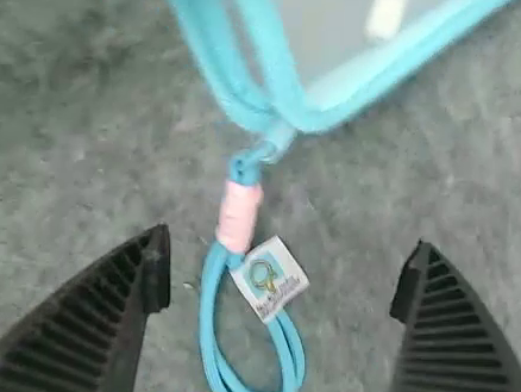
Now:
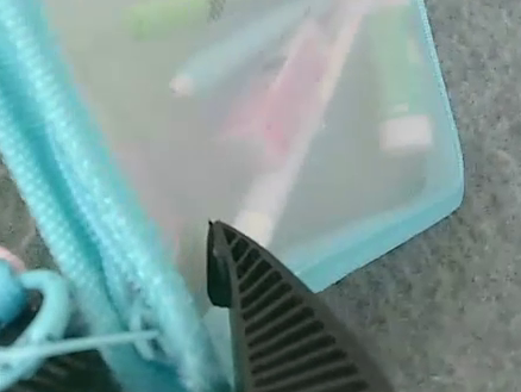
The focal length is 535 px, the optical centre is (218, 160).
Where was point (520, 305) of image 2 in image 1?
out of view
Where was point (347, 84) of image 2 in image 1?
out of view
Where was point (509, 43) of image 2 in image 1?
out of view
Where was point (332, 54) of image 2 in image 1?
out of view
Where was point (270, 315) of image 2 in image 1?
on the gripper
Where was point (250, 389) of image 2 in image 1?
on the gripper
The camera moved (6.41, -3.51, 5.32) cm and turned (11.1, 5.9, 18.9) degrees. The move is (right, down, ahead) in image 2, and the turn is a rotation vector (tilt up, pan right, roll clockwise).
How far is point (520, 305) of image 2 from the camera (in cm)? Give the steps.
Match in image 1: out of view, so can't triangulate
Estimated depth ≈ 23.3 cm
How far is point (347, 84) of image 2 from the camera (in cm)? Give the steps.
Match in image 1: out of view, so can't triangulate
Estimated depth ≈ 19.2 cm
